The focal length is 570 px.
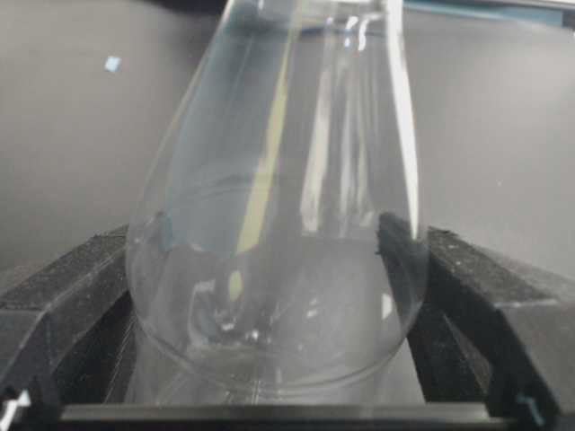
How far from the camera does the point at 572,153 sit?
20.8cm

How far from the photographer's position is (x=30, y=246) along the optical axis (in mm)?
173

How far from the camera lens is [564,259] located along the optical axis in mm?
181

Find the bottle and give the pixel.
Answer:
(279, 224)

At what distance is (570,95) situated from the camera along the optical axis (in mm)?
227
